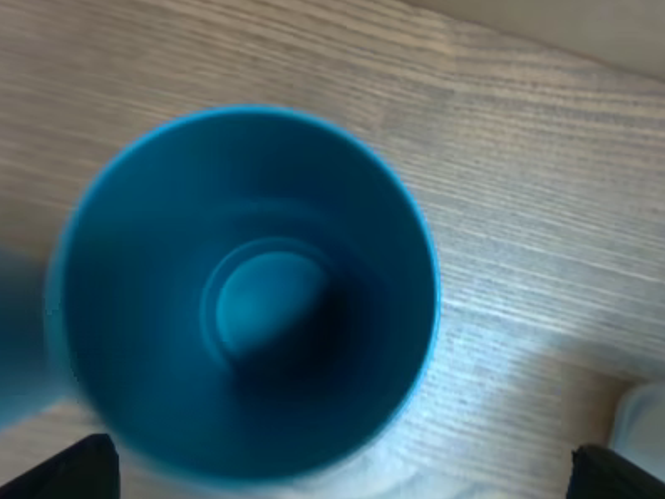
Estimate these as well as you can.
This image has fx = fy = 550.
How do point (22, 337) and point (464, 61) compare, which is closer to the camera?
Point (22, 337), by the look of it.
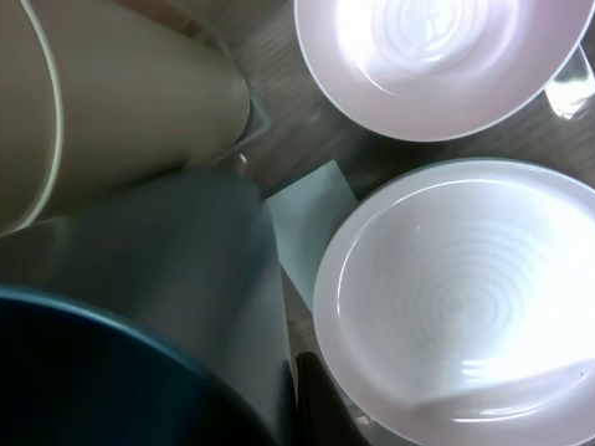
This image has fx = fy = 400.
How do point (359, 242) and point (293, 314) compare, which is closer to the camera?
Point (359, 242), by the look of it.
